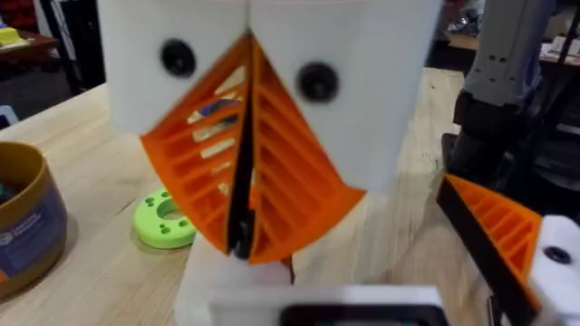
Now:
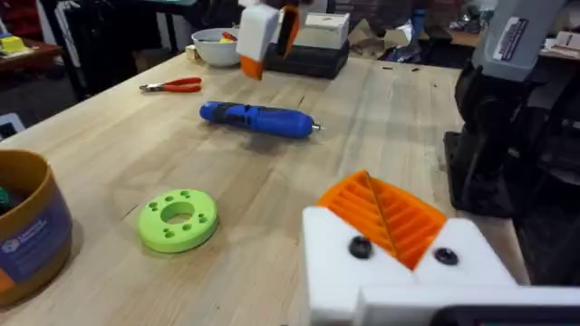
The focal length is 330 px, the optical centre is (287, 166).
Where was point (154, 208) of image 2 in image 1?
[150, 204]
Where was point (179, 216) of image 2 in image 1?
[176, 212]
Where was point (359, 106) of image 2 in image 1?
hidden
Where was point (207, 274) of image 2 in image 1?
hidden
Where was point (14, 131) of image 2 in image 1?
[8, 124]
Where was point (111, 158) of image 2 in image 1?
[108, 152]
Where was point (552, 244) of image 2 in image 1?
hidden
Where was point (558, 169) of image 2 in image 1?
[552, 173]
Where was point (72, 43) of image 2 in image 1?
[68, 35]
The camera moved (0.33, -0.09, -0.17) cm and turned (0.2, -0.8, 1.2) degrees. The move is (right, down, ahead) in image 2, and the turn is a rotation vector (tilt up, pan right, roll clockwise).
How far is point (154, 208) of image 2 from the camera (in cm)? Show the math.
Match in image 1: (150, 204)
Lens distortion: small
Without the rotation = (150, 204) rotated by (-0.2, 0.8, -1.2) degrees = (156, 208)
Disparity in x = 156 - 154 = 2 px, too small to triangulate
Depth by eye ≈ 38.8 cm
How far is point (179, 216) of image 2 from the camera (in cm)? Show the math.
Match in image 1: (176, 212)
Lens distortion: small
Without the rotation = (176, 212) rotated by (-0.2, 0.8, -1.2) degrees = (182, 215)
Disparity in x = 182 - 179 = 3 px, too small to triangulate
Depth by eye ≈ 39.9 cm
